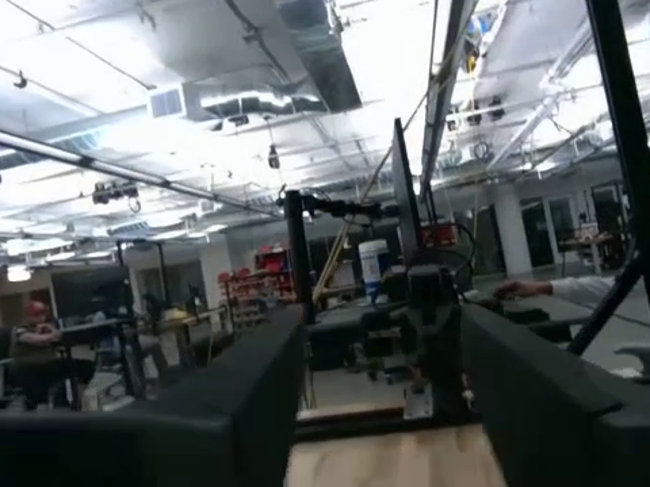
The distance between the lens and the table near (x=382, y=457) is 69 cm.
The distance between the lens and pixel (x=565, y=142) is 457 cm.
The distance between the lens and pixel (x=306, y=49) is 349 cm.
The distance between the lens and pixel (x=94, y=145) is 455 cm.
